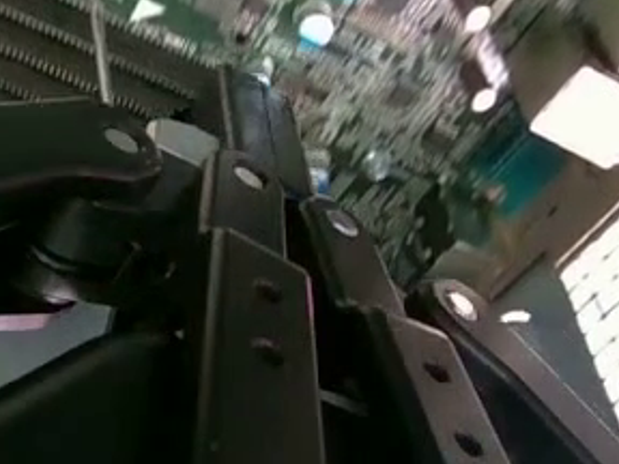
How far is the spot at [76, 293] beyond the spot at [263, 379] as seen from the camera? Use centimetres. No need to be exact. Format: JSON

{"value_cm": 3}

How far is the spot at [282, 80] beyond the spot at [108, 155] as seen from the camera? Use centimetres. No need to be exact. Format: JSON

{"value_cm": 11}

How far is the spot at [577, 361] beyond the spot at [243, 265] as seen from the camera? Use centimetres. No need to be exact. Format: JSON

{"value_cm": 10}

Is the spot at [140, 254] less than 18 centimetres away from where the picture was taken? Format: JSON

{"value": true}

